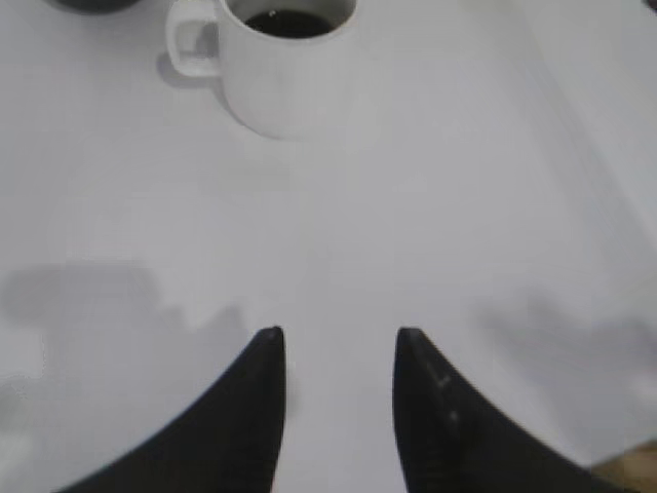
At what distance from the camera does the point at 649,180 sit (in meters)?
0.361

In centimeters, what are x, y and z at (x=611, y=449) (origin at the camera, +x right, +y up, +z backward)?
(15.4, -12.0, -27.8)

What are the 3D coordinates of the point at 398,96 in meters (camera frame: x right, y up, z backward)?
(0.051, 0.098, -0.372)

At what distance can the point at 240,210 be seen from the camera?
31.9 cm

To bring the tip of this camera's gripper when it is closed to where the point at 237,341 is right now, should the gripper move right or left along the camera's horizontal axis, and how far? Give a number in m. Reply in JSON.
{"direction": "left", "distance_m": 0.054}

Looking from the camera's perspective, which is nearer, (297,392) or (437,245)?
(297,392)

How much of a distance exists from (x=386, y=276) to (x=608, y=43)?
0.287 metres

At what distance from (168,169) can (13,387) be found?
148 millimetres

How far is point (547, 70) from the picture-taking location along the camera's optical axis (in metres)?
0.398

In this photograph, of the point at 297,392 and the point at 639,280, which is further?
the point at 639,280

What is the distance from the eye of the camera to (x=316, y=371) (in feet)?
0.920

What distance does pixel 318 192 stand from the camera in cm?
33.0

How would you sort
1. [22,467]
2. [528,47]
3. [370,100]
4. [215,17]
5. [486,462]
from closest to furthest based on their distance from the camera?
[486,462]
[22,467]
[215,17]
[370,100]
[528,47]

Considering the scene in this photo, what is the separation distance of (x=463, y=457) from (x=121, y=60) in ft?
1.208

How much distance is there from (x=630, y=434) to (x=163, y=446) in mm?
298

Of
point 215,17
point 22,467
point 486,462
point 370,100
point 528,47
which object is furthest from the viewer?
point 528,47

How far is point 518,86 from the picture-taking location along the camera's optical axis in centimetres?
38.7

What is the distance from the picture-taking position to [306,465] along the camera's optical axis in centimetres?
26.0

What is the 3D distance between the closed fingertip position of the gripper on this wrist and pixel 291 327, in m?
0.173

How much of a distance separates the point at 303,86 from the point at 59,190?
163 millimetres

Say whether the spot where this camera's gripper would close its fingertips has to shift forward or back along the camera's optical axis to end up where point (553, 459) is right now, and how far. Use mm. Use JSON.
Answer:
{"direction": "back", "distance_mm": 51}

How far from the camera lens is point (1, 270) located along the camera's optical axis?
288mm

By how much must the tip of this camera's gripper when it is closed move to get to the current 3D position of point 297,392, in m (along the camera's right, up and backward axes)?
(-0.020, -0.053, -0.155)

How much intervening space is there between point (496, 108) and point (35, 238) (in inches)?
12.60

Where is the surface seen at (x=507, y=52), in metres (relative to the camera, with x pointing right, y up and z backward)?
(0.141, 0.139, -0.402)

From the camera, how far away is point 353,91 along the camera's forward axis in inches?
14.52

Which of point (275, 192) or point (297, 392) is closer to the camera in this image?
point (297, 392)
